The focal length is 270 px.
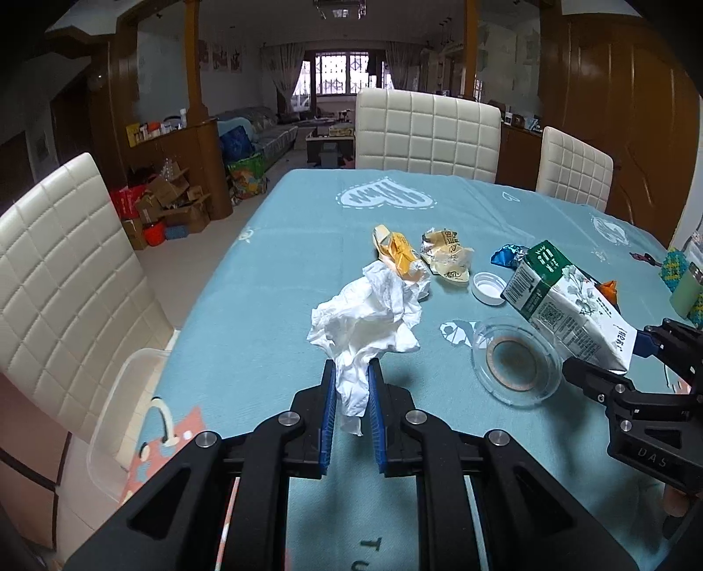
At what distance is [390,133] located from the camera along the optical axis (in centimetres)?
58.8

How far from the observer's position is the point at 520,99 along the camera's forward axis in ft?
5.07

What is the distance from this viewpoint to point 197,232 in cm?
190.7

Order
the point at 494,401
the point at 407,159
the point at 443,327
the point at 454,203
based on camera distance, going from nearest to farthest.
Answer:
the point at 494,401, the point at 443,327, the point at 454,203, the point at 407,159

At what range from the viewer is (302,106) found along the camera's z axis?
14.893ft

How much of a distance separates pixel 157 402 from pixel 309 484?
0.14m

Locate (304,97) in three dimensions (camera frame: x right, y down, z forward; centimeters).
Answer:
(-97.7, -417.2, 440.4)

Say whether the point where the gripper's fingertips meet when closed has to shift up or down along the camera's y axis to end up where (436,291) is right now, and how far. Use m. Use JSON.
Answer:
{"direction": "up", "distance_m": 0.041}

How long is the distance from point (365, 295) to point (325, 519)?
0.13m

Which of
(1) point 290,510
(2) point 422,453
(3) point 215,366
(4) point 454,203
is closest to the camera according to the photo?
(2) point 422,453

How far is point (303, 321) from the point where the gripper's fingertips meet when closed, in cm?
10.7

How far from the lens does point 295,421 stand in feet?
0.24

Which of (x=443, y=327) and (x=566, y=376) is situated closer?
(x=566, y=376)

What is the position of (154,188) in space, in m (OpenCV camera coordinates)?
(-1.549, -0.864, 1.565)

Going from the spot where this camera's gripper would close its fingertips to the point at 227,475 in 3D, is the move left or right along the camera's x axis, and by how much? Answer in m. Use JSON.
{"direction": "left", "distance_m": 0.035}

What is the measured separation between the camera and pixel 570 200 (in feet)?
2.18

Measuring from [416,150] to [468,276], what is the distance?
1.656 ft

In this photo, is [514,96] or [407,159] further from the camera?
[514,96]

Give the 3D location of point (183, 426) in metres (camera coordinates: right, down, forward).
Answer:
(-0.121, 0.092, 0.151)

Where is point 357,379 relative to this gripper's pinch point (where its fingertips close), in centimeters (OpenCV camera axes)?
(0.3, 0.2, -1.2)

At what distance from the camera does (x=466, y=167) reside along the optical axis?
625mm

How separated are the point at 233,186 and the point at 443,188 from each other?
2.33m

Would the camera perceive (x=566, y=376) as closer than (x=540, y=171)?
Yes

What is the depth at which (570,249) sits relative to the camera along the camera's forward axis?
1.117ft

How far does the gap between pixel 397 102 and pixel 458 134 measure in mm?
180

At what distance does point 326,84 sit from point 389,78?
1300 millimetres

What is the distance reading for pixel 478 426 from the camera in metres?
0.16
